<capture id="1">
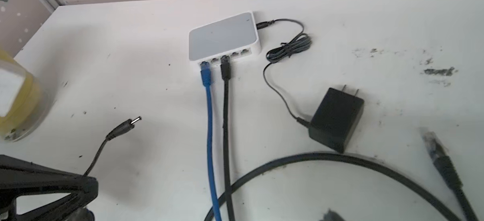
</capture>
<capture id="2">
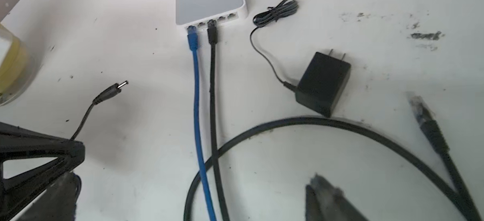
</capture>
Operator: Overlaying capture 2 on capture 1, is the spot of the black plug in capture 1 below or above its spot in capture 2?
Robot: below
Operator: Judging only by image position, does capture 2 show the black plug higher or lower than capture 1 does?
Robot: higher
